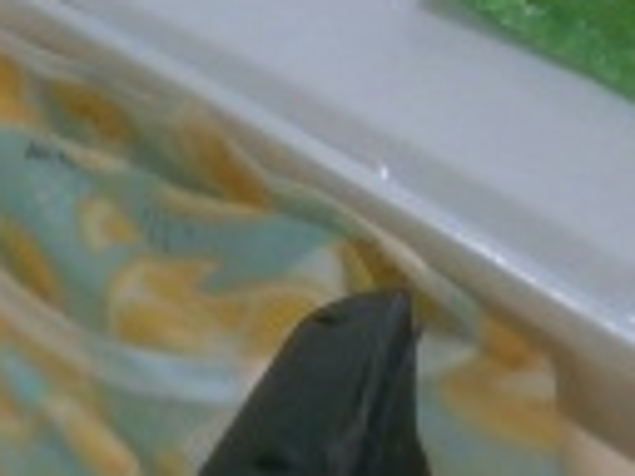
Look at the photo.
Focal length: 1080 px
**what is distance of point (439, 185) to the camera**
That's 26.9 centimetres.

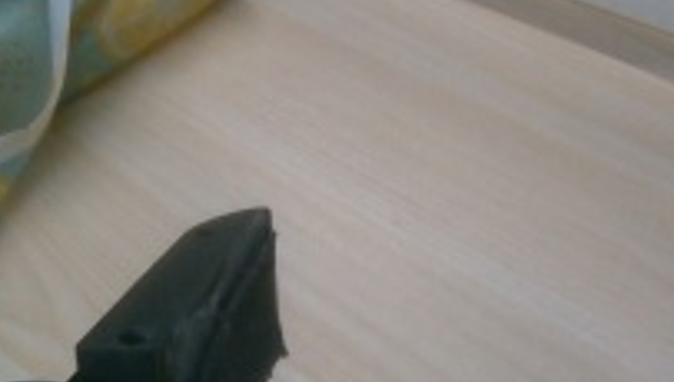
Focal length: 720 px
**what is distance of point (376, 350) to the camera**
That's 18.8 centimetres.

